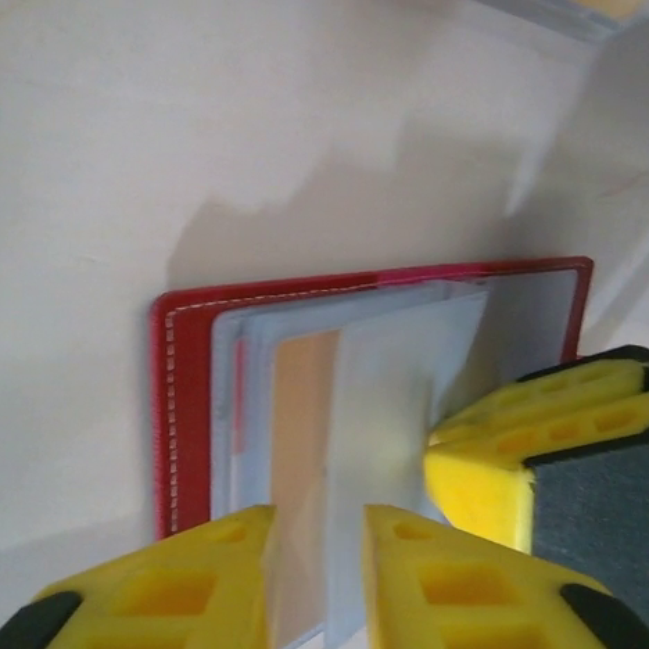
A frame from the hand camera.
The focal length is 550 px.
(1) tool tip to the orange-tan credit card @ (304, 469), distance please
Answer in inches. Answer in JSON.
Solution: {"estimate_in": 1.6}
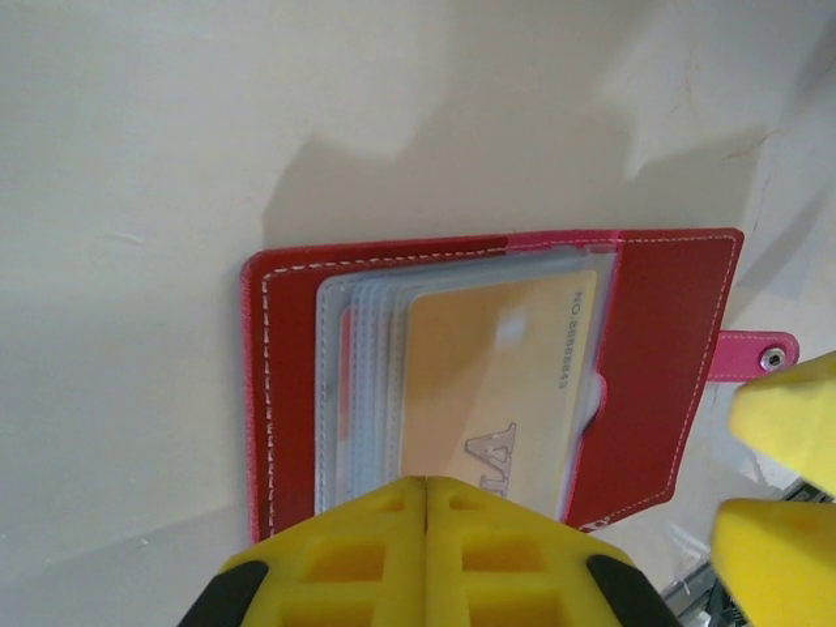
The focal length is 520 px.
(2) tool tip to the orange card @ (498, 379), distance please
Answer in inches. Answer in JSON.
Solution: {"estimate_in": 1.2}
